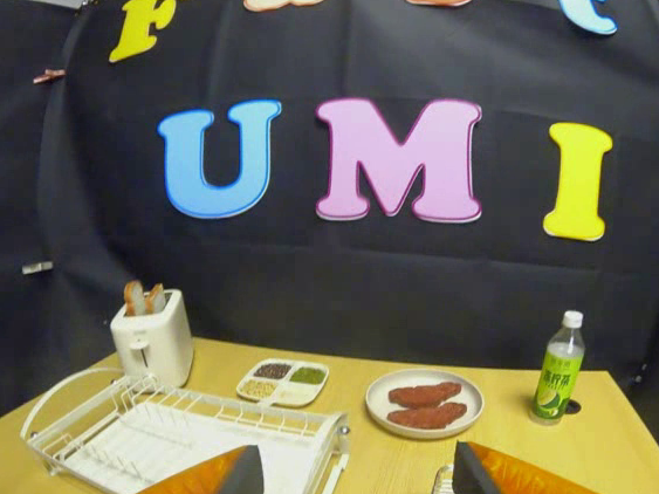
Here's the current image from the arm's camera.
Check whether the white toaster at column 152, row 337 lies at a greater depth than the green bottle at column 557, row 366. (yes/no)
Yes
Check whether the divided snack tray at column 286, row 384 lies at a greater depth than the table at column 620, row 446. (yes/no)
Yes
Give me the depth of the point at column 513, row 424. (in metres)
0.498 metres
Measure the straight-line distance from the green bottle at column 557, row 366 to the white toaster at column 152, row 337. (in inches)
26.2 inches
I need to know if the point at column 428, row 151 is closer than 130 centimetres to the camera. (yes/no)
Yes
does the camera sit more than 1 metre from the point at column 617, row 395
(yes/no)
No
